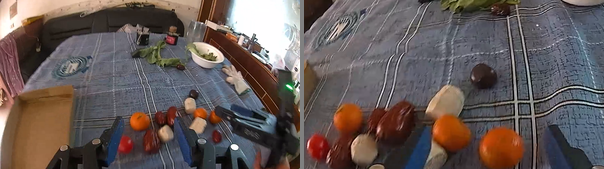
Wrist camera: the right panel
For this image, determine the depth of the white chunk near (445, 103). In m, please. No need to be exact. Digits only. 0.18
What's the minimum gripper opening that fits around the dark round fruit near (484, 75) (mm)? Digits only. 28
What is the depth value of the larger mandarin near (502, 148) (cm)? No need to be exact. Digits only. 14
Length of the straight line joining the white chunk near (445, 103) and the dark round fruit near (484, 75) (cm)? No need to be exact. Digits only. 5
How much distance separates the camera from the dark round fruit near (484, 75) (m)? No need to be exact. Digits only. 0.21
